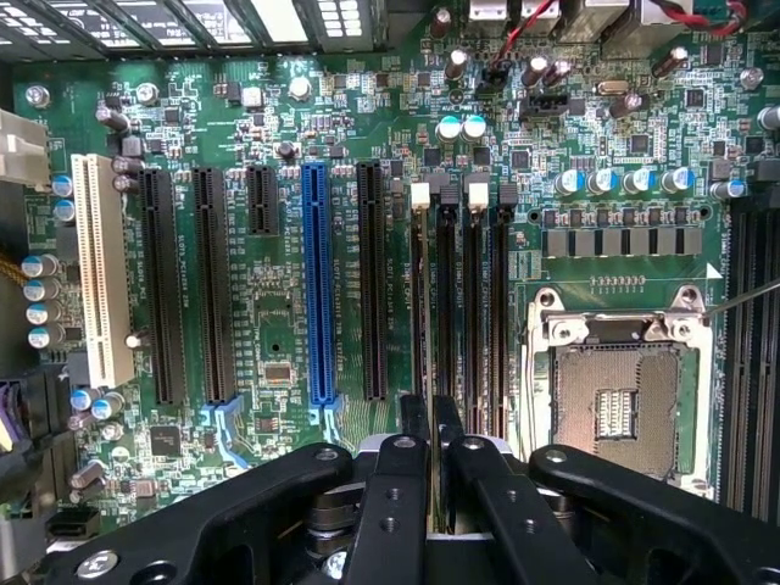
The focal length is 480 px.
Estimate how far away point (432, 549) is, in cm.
8.4
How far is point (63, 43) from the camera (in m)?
0.167
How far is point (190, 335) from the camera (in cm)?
19.0
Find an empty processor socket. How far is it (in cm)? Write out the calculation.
Pixel: (622, 408)
Opposite edges: (522, 387), (710, 388)
Apparent span = √((710 − 522)² + (388 − 387)²) = 188 px
Actual span ≈ 7.6 cm
Distance from the camera = focal length × actual span ÷ apparent span = 480 × 7.6 ÷ 188 = 19.4 cm
